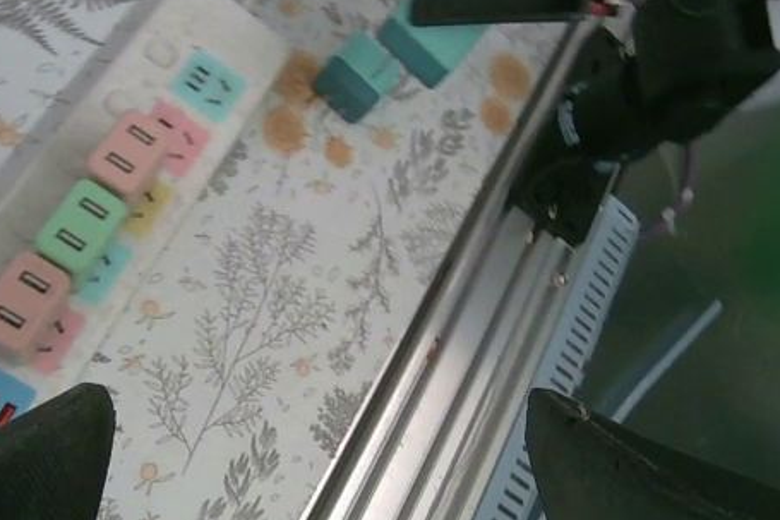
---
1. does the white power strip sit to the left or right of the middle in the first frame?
Left
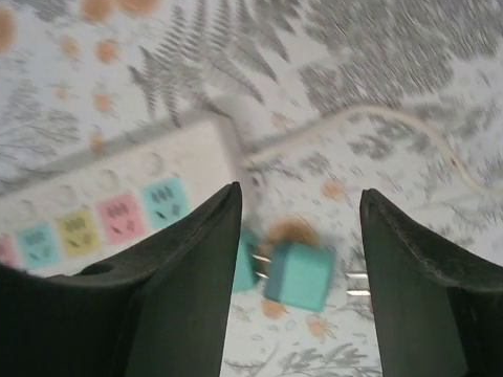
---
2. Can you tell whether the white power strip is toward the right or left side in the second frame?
Left
